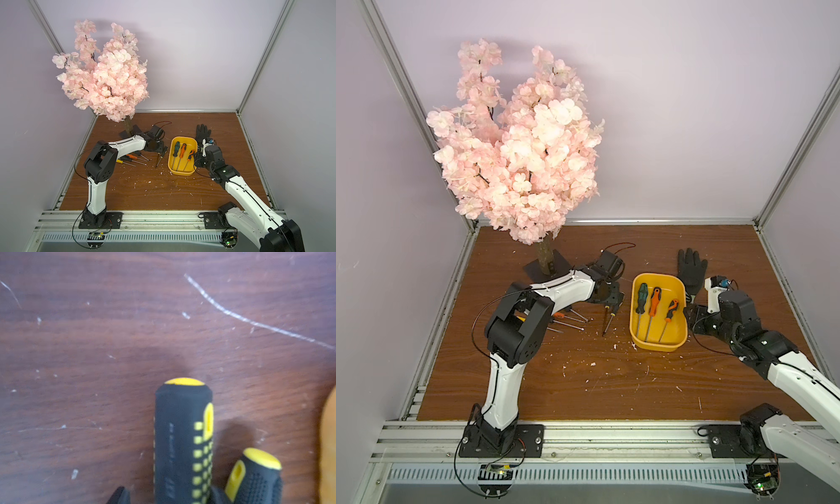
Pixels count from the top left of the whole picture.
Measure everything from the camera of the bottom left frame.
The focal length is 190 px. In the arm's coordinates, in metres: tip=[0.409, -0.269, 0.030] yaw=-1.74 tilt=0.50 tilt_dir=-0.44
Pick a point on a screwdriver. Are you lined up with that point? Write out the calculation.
Screwdriver: at (182, 448)
Where the gripper would land: (167, 489)
Gap right in the picture ≈ 0.003 m
Gap up in the picture ≈ 0.025 m
Picture right, in the arm's axes = (cos(yaw), sin(yaw)) = (cos(-1.74), sin(-1.74)) = (-0.168, -0.986)
Picture up, in the arm's axes = (-sin(yaw), cos(yaw)) = (0.986, -0.168)
Move = gap right × picture right + gap up × picture up = 0.003 × (-0.168, -0.986) + 0.025 × (0.986, -0.168) = (0.024, -0.007) m
Target = tip + move = (0.409, -0.269) + (0.024, -0.007) = (0.433, -0.276) m
Distance to move = √(0.024² + (-0.007)²) = 0.025 m
Lined up (within 0.02 m)? 0.025 ≥ 0.02, so no
